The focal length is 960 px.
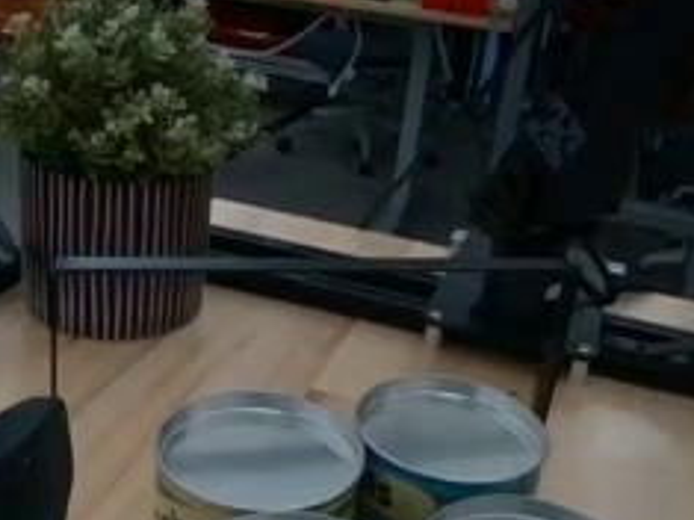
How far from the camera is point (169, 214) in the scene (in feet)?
2.096

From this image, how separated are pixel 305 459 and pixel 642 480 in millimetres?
344

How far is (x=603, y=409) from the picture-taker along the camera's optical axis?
0.658 meters

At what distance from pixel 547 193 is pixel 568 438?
16.2 centimetres

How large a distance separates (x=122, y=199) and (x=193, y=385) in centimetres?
12.9

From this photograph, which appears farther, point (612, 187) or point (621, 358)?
point (621, 358)

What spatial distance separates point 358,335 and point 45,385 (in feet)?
0.765

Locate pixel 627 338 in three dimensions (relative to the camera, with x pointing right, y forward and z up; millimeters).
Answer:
(213, 728, -60)

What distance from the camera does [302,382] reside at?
641mm

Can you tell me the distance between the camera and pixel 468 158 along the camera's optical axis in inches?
147.22

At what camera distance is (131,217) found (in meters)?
0.626

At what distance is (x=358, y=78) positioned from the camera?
3.637 meters

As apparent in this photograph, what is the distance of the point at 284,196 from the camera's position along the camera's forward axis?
3350mm

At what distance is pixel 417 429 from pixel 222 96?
36.4 cm

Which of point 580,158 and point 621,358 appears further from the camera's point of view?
point 621,358

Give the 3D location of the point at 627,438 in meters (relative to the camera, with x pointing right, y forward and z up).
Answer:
(0.184, 0.628, -0.118)

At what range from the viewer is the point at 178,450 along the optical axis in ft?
0.996

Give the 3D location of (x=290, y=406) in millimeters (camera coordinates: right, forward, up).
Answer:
(-20, 332, -51)

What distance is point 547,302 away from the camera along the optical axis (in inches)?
27.68

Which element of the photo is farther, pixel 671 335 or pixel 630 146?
pixel 671 335

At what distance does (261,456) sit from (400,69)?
3421 mm
